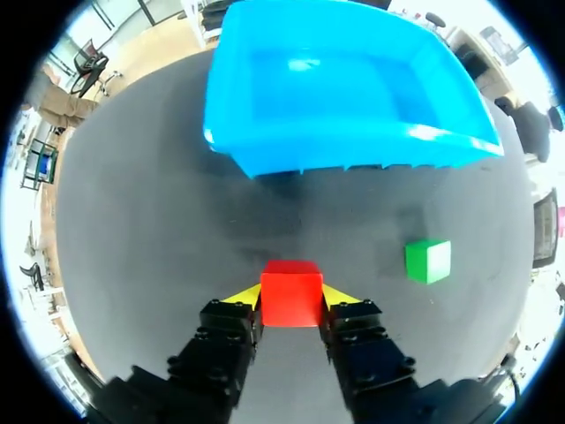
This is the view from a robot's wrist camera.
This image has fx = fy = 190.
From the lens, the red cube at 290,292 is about 8.8 centimeters away.
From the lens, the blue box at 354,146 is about 8.7 centimeters away.
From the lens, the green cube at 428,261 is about 10.5 centimeters away.
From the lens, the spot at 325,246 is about 13.3 centimeters away.
